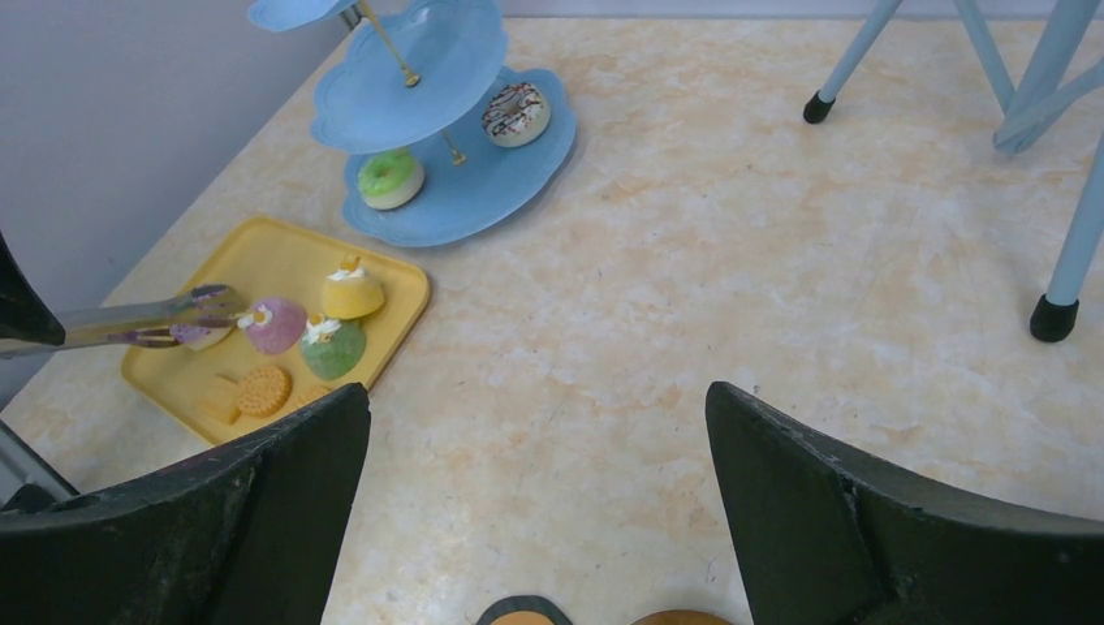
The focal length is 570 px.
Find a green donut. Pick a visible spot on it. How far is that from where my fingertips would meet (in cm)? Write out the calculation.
Where the fingertips would meet: pixel (537, 394), depth ≈ 14.9 cm
Green donut: pixel (384, 172), depth ≈ 57.2 cm
Forward = object depth - fingertip depth = 57.2 - 14.9 = 42.3 cm
Right of the fingertips ≈ -16.7 cm
Down from the fingertips ≈ -16.7 cm
Distance = sqrt(forward^2 + right^2 + down^2) = sqrt(42.3^2 + (-16.7)^2 + (-16.7)^2) = 48.4 cm
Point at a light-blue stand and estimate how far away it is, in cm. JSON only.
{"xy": [1036, 103], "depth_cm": 32.7}
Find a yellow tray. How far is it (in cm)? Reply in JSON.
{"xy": [274, 259], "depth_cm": 60.5}
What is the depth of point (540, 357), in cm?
44.0
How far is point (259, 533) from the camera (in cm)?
9.1
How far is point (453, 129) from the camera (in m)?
0.622
